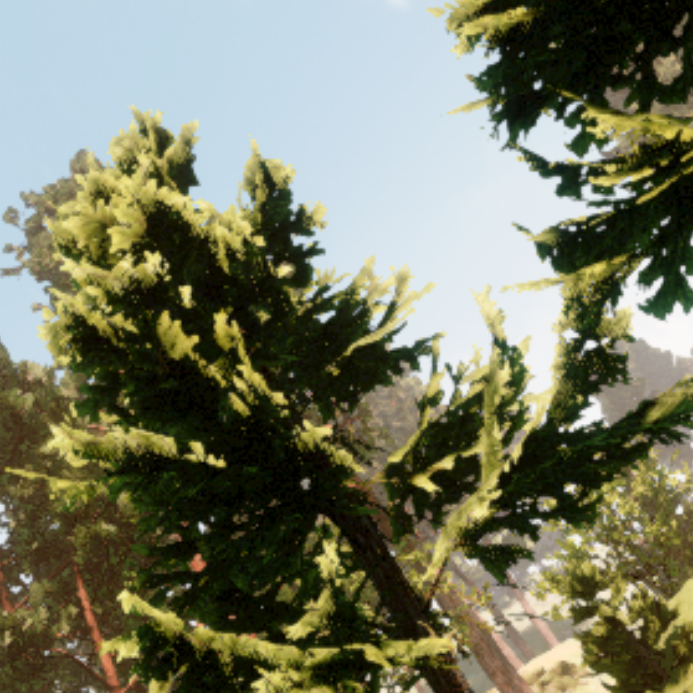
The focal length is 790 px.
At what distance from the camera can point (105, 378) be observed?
28.2 ft

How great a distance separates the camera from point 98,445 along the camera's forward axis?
6.72 metres

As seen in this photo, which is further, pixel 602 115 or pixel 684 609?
pixel 684 609

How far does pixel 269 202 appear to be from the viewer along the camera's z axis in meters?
9.66

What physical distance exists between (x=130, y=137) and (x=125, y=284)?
12.0 feet

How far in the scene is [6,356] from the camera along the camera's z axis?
34885 millimetres

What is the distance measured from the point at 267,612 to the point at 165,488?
2.75 metres

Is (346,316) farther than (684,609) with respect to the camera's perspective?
No

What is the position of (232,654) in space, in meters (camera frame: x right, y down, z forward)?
(-0.83, 2.22, 5.46)

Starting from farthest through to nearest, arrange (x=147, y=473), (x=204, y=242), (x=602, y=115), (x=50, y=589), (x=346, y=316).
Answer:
(x=50, y=589) > (x=346, y=316) > (x=204, y=242) > (x=147, y=473) > (x=602, y=115)

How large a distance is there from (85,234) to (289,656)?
505 cm

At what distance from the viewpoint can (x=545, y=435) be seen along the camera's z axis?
22.6ft

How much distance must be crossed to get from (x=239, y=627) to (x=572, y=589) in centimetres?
1385

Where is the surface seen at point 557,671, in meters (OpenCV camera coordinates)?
(14.75, 23.09, 54.73)

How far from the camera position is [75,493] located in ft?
28.8

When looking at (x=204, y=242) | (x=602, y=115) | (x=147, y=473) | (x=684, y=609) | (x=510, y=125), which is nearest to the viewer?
(x=602, y=115)

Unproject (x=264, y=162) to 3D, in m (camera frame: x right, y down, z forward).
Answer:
(-0.94, -2.00, 9.08)

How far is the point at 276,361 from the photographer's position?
869 centimetres

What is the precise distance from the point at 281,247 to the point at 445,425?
2.92m

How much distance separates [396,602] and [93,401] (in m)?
3.94

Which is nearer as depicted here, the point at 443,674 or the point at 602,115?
the point at 602,115

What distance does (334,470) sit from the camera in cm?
718

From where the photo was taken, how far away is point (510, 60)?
561 cm
